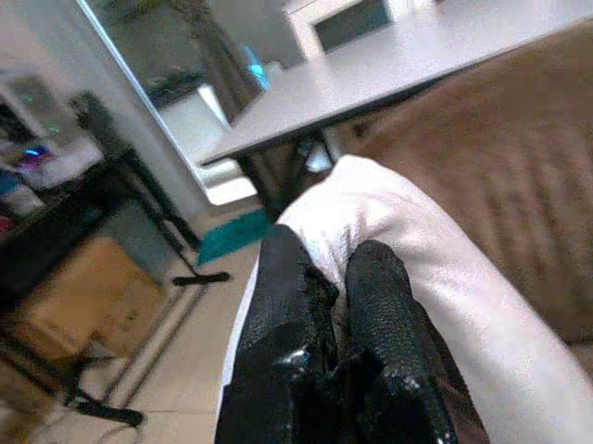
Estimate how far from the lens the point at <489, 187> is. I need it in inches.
Around 16.9 in.
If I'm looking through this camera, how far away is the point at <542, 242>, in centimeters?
Around 41.8 cm.
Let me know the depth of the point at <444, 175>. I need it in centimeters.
Around 44.4 cm.
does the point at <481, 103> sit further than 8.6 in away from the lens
Yes.
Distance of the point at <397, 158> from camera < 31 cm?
No.
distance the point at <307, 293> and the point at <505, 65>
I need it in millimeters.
Around 493 mm.
